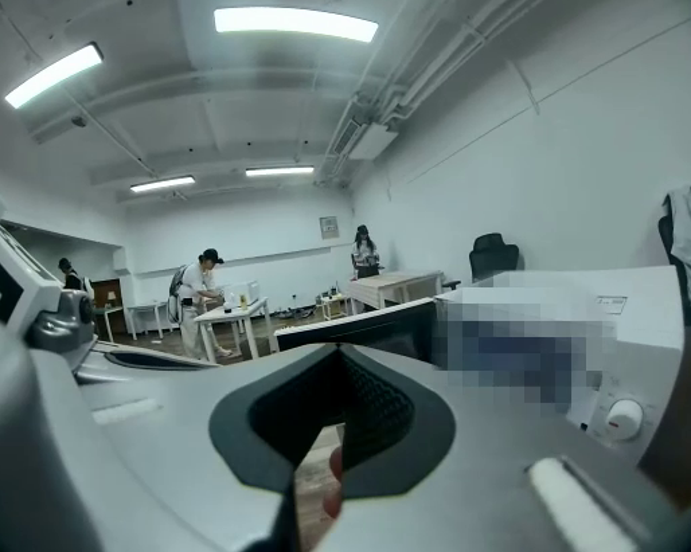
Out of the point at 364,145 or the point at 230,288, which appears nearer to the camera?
the point at 230,288

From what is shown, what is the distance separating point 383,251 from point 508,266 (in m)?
2.574

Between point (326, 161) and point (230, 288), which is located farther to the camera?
point (326, 161)

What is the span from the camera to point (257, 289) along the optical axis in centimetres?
250.6

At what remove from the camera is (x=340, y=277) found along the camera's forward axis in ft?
16.596

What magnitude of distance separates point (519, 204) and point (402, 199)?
1885 millimetres

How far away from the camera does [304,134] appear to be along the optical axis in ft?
9.833

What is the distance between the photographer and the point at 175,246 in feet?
12.630

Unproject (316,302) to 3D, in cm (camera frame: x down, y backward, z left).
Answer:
(64.8, -483.6, 68.5)

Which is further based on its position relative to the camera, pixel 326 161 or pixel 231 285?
pixel 326 161

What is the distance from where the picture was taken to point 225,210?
13.597 ft

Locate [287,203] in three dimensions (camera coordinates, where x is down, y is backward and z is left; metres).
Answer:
(-1.729, -4.567, 1.418)

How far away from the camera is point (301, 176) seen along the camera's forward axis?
4.264 m

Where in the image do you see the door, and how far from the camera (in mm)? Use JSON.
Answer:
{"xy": [355, 327], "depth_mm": 418}

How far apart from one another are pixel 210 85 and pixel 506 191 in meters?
3.489

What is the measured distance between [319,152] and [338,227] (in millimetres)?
1930

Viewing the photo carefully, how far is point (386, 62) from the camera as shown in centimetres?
167.6

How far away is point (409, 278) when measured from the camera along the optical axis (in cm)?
243.8
